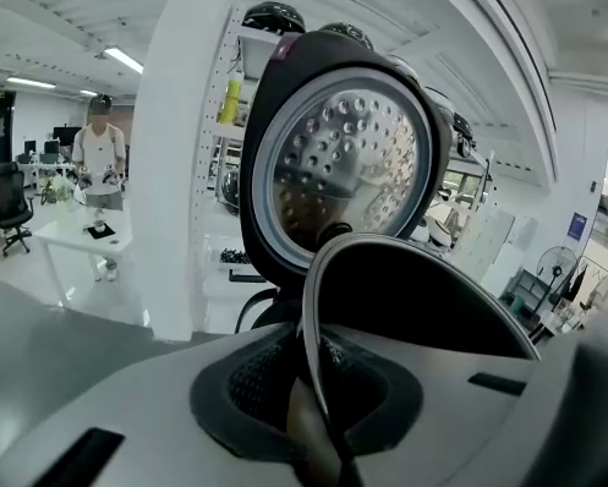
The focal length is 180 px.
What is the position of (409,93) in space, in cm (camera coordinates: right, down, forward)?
(11.0, -15.2, 14.3)

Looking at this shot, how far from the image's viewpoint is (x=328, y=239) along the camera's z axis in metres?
0.225

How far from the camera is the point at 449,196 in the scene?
3.307 feet

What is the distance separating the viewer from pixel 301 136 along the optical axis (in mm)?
145

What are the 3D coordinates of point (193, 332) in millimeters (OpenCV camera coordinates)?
(-673, 556, 985)

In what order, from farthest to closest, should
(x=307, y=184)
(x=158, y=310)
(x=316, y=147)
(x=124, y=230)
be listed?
(x=124, y=230)
(x=158, y=310)
(x=307, y=184)
(x=316, y=147)

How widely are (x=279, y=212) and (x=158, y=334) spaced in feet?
4.041

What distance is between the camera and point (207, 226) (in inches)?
32.39

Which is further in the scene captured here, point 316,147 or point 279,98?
point 316,147

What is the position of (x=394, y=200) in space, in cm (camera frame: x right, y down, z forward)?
(12.2, -5.8, 23.3)

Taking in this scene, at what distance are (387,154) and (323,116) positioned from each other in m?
0.090

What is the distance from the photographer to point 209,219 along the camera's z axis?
0.875 m

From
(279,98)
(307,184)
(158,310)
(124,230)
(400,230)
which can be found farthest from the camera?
(124,230)

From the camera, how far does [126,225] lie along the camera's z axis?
98.9 centimetres

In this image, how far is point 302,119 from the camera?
135 mm

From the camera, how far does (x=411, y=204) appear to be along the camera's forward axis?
247 mm

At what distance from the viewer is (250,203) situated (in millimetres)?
152

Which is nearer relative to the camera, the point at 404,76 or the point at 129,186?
the point at 404,76

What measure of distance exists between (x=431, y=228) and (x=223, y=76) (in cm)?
169.8

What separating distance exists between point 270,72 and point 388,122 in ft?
0.423

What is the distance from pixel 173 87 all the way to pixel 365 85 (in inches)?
26.76

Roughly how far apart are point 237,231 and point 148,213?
41.4 cm

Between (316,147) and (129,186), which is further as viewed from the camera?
(129,186)
